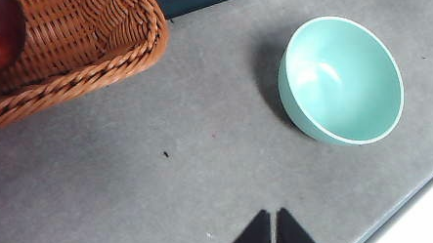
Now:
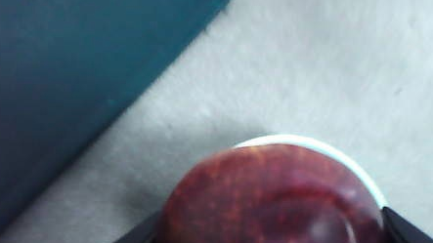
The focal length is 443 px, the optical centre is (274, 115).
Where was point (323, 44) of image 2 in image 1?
[387, 8]
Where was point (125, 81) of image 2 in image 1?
out of view
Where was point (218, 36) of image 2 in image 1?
out of view
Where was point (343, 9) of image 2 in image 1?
out of view
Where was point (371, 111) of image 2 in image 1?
[404, 59]
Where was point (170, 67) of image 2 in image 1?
out of view
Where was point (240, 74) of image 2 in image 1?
[333, 0]
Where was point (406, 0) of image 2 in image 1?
out of view
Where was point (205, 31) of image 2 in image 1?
out of view
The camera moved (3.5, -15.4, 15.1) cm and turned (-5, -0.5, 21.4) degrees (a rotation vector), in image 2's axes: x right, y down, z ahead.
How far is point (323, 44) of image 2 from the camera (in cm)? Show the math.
In image 1: (387, 8)
Lens distortion: small
Corrected for the turn = (387, 8) rotated by (5, 0.5, -21.4) degrees = (339, -69)
Parallax in y = -69 - 44 = -113 px
Pixels from centre = -69 - 115 = -184 px
Depth = (focal length × move down - pixels from centre × move ahead) / parallax = (443 × (-15.4) - (-184) × 15.1) / (-113) = (-6822.2 - (-2778.4)) / (-113) = -4043.8 / (-113) = 35.8 cm
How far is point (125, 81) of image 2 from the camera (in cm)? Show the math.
In image 1: out of view, so can't triangulate
Estimated depth ≈ 29.5 cm
